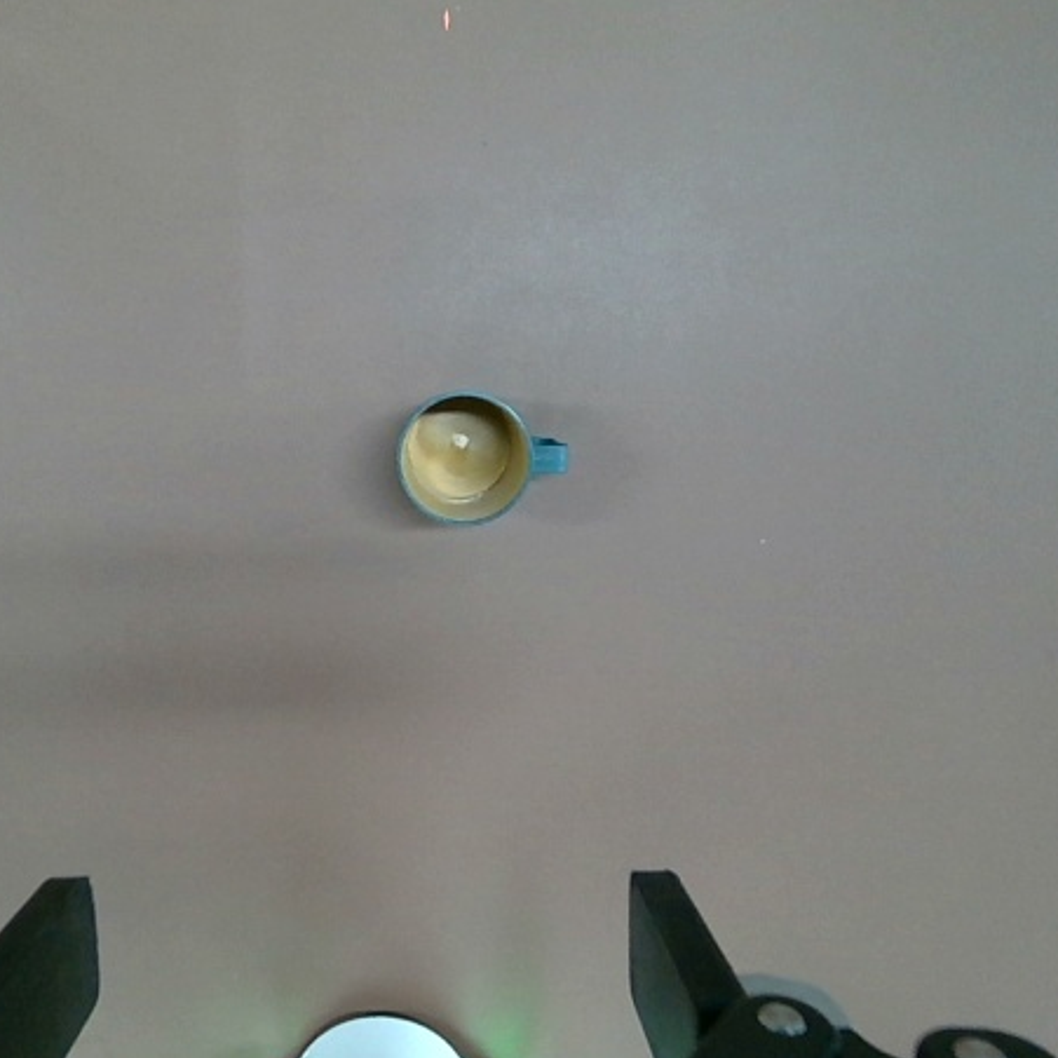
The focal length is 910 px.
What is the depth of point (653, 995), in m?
0.138
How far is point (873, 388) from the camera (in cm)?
63.1
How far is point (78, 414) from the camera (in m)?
0.644
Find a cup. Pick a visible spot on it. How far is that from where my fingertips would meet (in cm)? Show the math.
Where the fingertips would meet: pixel (363, 890), depth ≈ 16.4 cm
Cup: pixel (468, 451), depth ≈ 64.3 cm
Forward = object depth − fingertip depth = 64.3 − 16.4 = 47.9 cm
Right of the fingertips ≈ 4.2 cm
Down from the fingertips ≈ -13.6 cm
Distance = √(forward² + right² + down²) = √(47.9² + 4.2² + (-13.6)²) = 50.0 cm
